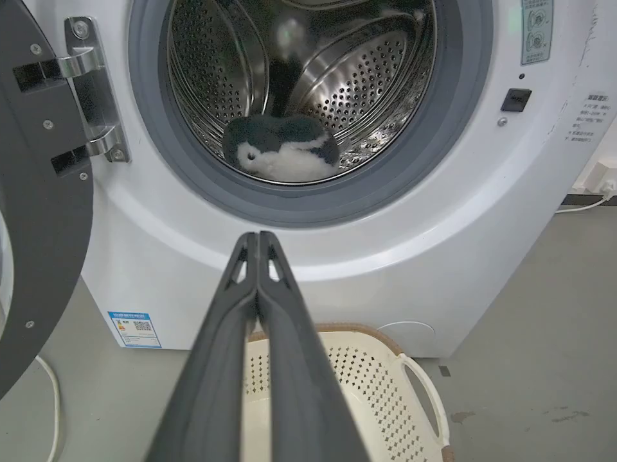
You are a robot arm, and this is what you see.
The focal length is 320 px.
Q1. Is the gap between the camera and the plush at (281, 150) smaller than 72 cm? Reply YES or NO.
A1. YES

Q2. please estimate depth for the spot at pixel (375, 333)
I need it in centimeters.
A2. 48.8 cm.

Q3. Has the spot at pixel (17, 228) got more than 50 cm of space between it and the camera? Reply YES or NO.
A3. NO

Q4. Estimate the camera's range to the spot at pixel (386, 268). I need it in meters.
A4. Maybe 0.439 m.

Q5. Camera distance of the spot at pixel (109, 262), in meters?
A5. The depth is 0.402 m.

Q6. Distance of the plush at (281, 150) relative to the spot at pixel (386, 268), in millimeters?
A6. It comes to 257 mm.

